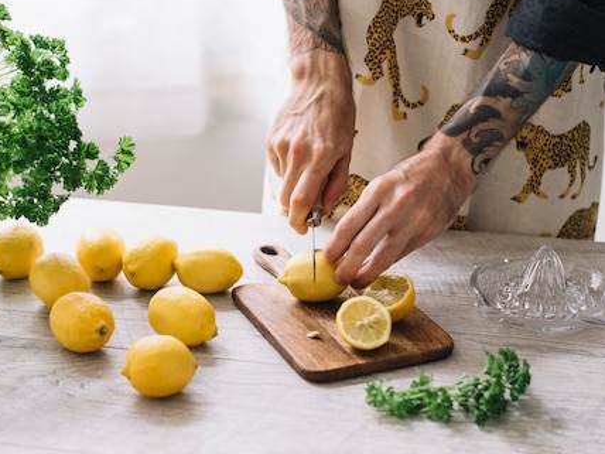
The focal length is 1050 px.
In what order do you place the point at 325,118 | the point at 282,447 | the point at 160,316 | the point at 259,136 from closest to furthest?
the point at 282,447
the point at 160,316
the point at 325,118
the point at 259,136

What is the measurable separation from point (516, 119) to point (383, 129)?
25 cm

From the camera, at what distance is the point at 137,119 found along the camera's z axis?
251 cm

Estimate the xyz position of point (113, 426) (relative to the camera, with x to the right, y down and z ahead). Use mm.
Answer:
(-186, 197, 1033)

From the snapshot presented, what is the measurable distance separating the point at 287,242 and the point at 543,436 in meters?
0.53

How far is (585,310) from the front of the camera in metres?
1.32

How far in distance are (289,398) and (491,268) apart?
1.41 feet

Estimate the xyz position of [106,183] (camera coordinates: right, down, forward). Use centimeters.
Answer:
(-24, -5, 126)

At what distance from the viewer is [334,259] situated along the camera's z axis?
1.30 metres

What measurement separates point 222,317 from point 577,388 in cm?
42

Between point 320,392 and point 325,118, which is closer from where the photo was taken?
point 320,392

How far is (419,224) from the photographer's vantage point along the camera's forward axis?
4.32ft

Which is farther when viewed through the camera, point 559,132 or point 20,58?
point 559,132

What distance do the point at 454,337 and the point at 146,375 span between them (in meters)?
0.39

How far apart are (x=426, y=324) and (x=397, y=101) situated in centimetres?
44

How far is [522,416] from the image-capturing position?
1092 mm

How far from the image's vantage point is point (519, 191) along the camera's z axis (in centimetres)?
159

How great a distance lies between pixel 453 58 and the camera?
5.01ft

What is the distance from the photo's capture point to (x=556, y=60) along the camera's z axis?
135 centimetres

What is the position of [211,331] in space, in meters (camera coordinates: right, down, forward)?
(-0.10, 0.12, 1.18)

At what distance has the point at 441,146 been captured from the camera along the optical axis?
4.51 feet

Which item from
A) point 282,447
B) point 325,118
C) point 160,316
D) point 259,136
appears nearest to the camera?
point 282,447
